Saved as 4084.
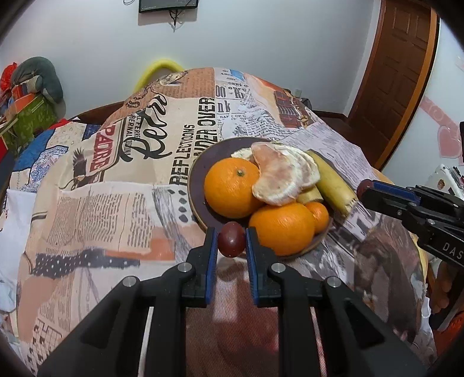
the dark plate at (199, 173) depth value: 22.7 cm
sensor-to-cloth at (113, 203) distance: 18.5 cm
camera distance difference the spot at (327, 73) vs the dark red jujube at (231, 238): 133.3 cm
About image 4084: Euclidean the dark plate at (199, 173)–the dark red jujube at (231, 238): 12.8 cm
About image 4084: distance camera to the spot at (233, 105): 45.1 cm
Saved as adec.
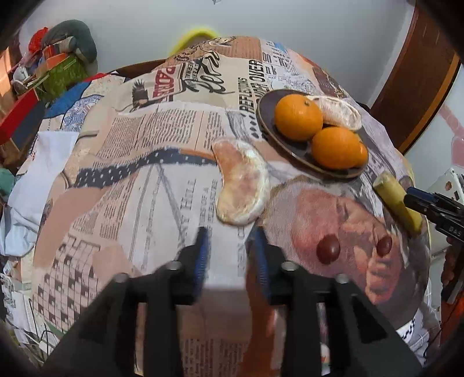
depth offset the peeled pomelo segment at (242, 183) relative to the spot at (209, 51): -22.6 cm
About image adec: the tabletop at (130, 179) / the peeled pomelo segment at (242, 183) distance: 11.0 cm
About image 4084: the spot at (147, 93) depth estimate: 47.4 cm
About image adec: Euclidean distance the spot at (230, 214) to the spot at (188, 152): 7.9 cm
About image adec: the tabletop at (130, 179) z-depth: 15.7 cm
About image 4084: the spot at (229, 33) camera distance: 100.1 cm
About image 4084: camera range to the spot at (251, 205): 17.4 cm
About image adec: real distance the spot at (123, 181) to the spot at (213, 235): 11.1 cm
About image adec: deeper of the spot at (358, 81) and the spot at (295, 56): the spot at (358, 81)
